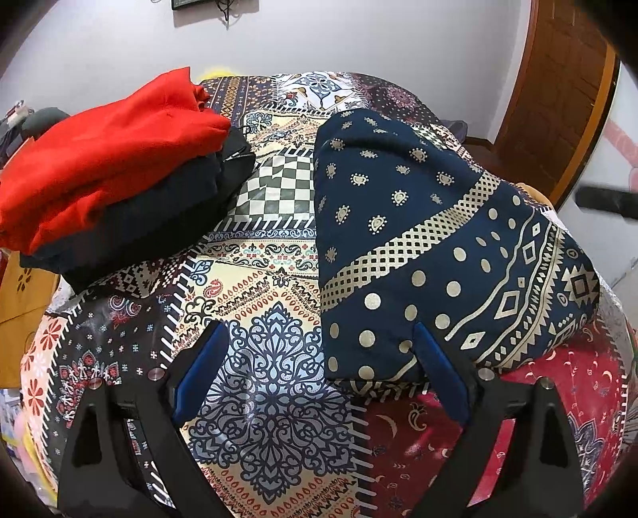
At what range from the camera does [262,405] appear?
0.410 ft

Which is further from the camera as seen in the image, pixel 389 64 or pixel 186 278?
pixel 389 64

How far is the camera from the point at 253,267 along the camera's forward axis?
8.21 inches

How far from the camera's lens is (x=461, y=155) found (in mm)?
435

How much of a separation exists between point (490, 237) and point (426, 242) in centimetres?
5.3

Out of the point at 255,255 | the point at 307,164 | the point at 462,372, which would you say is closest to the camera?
the point at 462,372

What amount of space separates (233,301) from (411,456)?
166 mm

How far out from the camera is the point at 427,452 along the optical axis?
0.103 metres

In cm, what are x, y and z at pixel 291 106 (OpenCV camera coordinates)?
(-5.4, -29.5, 41.2)

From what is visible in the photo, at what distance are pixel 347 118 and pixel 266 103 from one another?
333 millimetres

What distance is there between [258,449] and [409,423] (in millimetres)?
93

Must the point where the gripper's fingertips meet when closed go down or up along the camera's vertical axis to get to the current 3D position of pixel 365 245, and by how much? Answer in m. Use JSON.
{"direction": "up", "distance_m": 0.042}

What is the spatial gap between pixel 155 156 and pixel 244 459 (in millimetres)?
191

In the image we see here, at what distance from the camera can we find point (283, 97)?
407 mm

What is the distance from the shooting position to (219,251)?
21.6cm

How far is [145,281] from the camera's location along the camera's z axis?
20.9cm

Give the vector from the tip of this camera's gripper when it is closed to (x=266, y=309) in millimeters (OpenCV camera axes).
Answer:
(-39, 3, 47)

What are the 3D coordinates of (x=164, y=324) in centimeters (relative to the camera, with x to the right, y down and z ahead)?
(-11.8, 5.1, 15.6)

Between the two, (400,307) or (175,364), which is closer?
(175,364)

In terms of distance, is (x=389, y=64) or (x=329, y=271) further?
(x=389, y=64)

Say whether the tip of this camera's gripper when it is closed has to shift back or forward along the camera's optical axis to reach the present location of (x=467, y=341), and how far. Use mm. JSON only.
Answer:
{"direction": "back", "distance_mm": 28}

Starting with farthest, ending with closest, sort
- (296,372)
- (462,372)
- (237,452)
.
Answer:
1. (296,372)
2. (237,452)
3. (462,372)

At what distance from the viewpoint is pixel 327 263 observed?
5.70 inches

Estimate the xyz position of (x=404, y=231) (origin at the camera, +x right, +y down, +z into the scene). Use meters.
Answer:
(0.047, -0.014, 0.127)

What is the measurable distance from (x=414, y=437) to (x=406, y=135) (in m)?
0.203

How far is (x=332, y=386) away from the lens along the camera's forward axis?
0.141 metres

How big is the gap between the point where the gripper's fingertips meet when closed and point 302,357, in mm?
40
